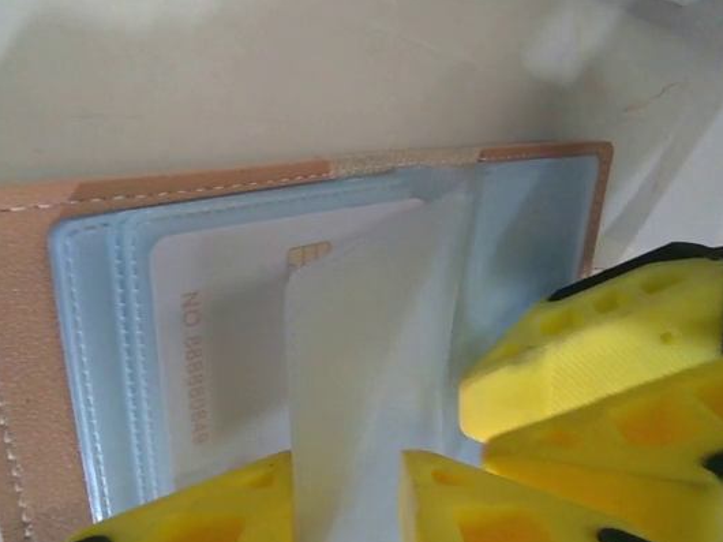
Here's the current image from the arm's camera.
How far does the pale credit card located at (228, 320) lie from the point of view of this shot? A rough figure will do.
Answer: Maybe 9 centimeters.
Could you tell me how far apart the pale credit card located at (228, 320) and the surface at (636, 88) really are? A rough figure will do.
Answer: Straight line: 14 centimeters.
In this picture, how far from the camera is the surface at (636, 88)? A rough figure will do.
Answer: Approximately 16 centimeters.
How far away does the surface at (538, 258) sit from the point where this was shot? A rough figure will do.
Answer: Estimated at 15 centimeters.
